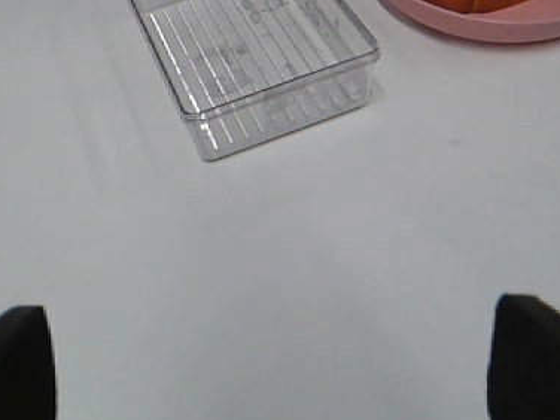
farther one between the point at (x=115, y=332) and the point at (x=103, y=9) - the point at (x=103, y=9)
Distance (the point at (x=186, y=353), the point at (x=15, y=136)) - 21.2 cm
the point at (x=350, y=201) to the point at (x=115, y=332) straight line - 15.7 cm
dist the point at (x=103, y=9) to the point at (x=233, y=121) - 19.6 cm
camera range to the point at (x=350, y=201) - 44.8 cm
